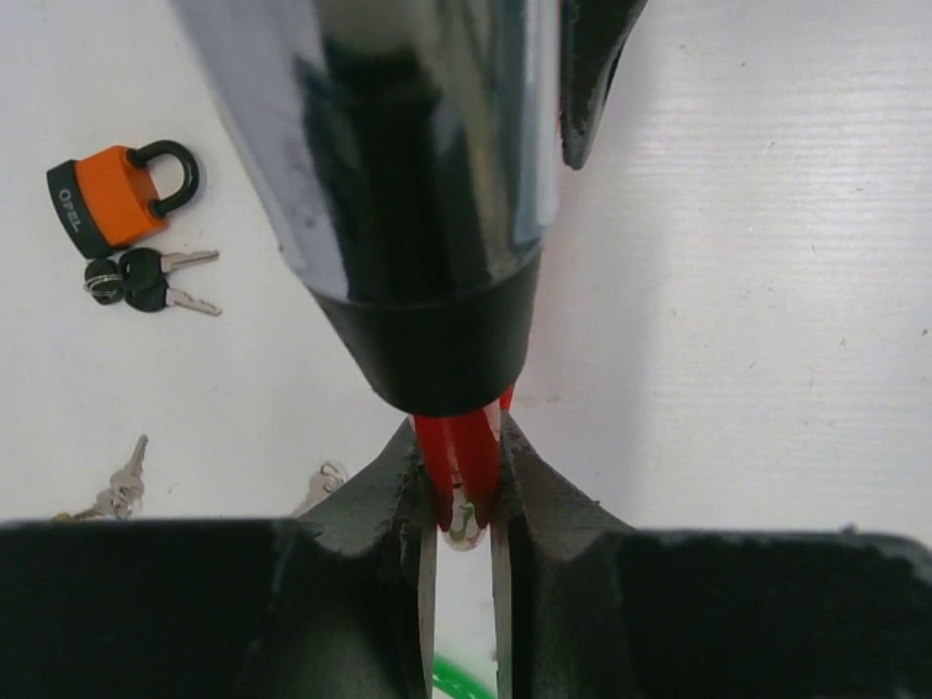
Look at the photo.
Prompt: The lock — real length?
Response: around 72 millimetres

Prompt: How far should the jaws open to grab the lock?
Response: around 42 millimetres

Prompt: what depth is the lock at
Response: around 272 millimetres

